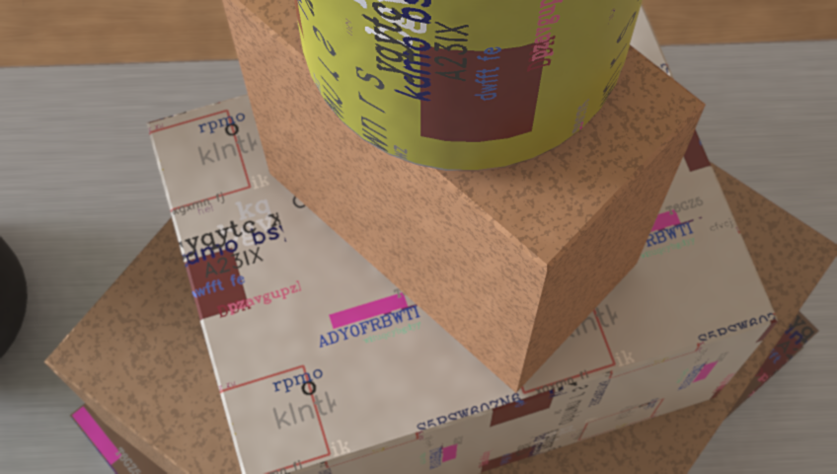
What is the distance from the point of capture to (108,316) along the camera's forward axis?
0.449 m

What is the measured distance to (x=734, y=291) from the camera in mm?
362

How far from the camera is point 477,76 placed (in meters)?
0.226

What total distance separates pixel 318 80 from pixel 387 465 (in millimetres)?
144

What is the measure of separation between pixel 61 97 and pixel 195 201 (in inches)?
10.41

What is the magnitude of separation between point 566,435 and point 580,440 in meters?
0.018

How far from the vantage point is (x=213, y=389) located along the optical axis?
44.1 cm

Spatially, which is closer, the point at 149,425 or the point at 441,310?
the point at 441,310

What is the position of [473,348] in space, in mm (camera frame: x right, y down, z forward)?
(14, 28, 350)

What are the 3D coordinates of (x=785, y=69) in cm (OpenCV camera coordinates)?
(16.5, -7.5, 61.4)

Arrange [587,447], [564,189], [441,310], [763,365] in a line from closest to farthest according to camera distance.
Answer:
[564,189], [441,310], [587,447], [763,365]

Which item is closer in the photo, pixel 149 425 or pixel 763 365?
pixel 149 425

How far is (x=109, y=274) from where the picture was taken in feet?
1.909

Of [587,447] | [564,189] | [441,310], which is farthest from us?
[587,447]

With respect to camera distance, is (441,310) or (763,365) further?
(763,365)

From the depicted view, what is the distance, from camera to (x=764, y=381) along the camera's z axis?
562mm

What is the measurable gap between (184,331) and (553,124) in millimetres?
225

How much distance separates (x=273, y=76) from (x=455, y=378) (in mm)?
99

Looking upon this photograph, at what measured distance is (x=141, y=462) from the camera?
528mm

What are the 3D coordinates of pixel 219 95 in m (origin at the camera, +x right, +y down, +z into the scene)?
(-0.089, -0.063, 0.611)

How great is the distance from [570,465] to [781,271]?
97 mm

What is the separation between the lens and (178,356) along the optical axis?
444 millimetres

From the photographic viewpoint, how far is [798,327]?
545mm
